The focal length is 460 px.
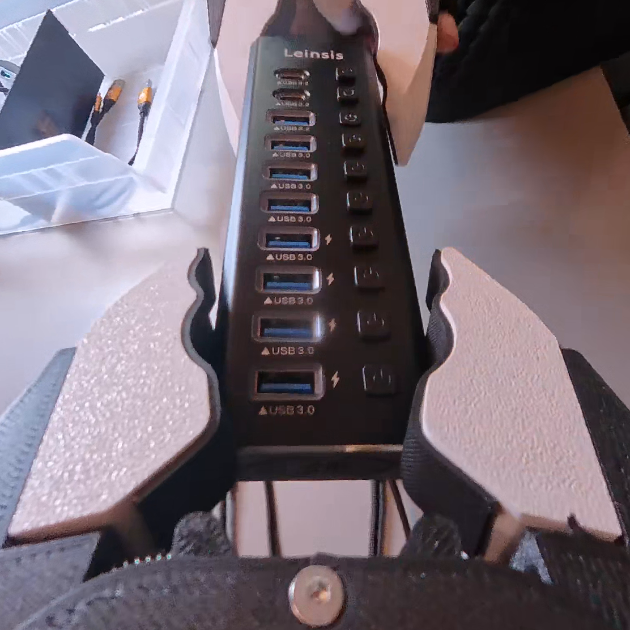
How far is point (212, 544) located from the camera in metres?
0.060

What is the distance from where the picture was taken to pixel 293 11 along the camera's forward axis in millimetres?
201

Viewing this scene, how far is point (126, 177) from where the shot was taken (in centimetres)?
32.6

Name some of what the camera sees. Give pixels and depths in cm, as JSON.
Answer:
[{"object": "grey table", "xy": [541, 269], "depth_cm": 24.5}, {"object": "long black USB hub", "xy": [306, 239], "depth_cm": 12.3}]

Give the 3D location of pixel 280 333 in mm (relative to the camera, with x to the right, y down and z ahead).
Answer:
(-8, 4, 107)

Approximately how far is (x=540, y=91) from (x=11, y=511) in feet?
1.098

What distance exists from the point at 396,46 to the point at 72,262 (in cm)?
32.9

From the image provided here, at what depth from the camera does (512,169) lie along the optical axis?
0.271 metres

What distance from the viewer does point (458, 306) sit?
100 mm

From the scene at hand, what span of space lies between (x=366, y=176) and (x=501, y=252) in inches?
5.98

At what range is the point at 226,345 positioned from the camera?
10.6cm

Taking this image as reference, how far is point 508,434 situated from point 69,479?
66mm

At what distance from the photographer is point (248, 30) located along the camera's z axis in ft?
0.644

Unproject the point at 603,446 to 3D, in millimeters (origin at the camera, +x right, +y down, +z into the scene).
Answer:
(45, 20, 72)

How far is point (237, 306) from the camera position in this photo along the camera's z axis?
111 millimetres
